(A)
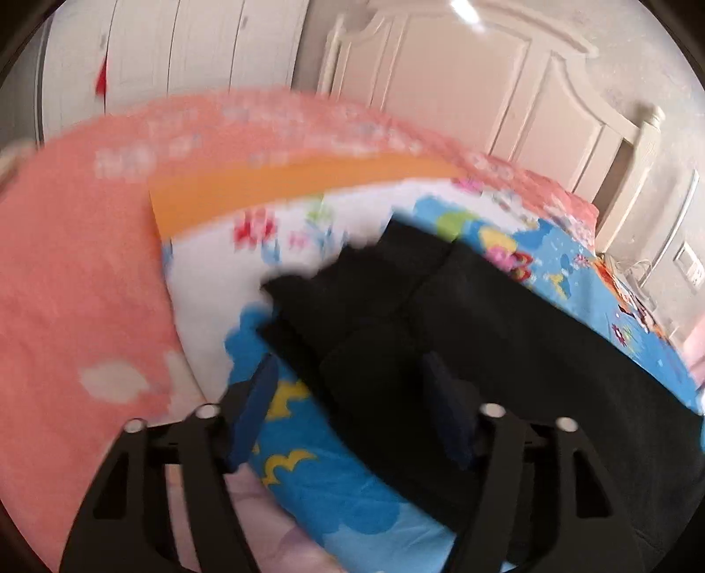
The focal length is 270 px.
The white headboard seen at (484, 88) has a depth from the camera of 66.2 centimetres.
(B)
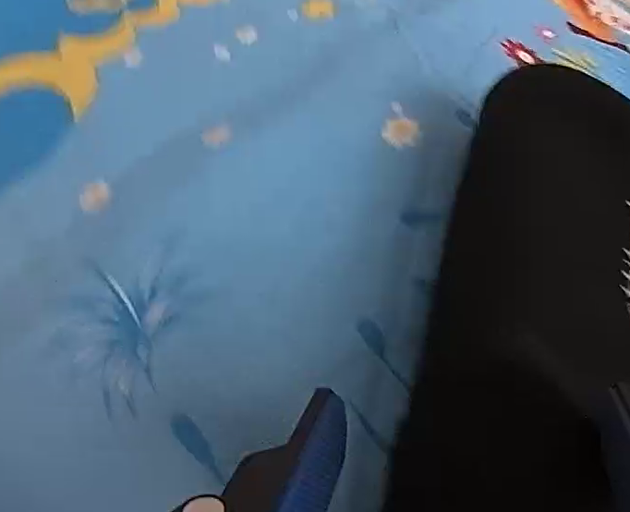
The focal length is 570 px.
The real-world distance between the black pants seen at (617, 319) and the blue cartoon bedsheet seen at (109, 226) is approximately 16.4 centimetres.
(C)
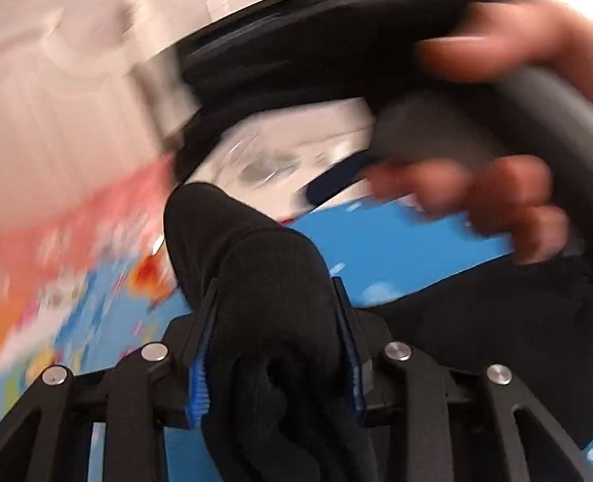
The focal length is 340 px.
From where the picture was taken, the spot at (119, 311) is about 51.7 centimetres away.
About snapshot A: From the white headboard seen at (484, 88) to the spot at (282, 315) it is 101.9 centimetres.
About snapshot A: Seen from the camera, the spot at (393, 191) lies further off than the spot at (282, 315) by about 16.8 centimetres.
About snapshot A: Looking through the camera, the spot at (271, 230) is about 19.7 centimetres away.
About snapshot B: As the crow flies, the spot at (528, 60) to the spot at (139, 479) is 30.1 centimetres.
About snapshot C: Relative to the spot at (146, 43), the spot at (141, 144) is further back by 17.9 centimetres.
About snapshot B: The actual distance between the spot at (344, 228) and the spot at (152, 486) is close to 10.5 centimetres.
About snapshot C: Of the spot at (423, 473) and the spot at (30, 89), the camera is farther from the spot at (30, 89).
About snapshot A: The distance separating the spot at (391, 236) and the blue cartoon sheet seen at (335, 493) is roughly 16.1 centimetres.
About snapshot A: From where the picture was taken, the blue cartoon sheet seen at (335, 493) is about 8.8 centimetres away.
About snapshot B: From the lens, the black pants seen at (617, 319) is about 16.2 centimetres away.
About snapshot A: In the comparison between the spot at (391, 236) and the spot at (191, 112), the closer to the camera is the spot at (391, 236).
